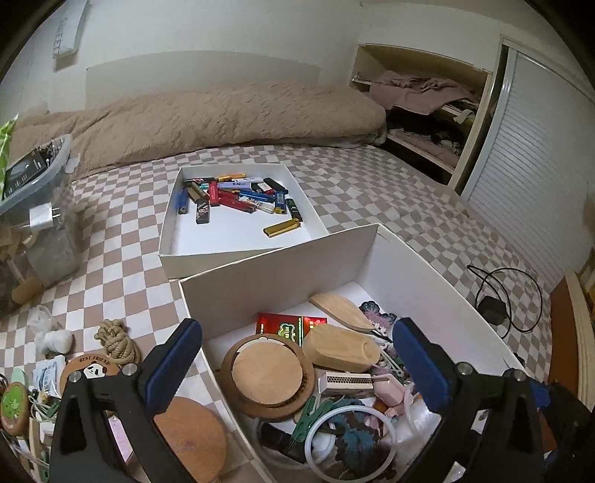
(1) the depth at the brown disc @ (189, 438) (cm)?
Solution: About 14.0 cm
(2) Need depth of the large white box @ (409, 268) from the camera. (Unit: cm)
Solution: About 27.4 cm
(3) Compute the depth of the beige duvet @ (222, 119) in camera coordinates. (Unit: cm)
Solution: About 62.6 cm
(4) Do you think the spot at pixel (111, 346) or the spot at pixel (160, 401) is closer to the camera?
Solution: The spot at pixel (160, 401)
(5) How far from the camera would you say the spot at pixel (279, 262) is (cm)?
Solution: About 23.8 cm
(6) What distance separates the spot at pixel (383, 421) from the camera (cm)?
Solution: About 15.6 cm
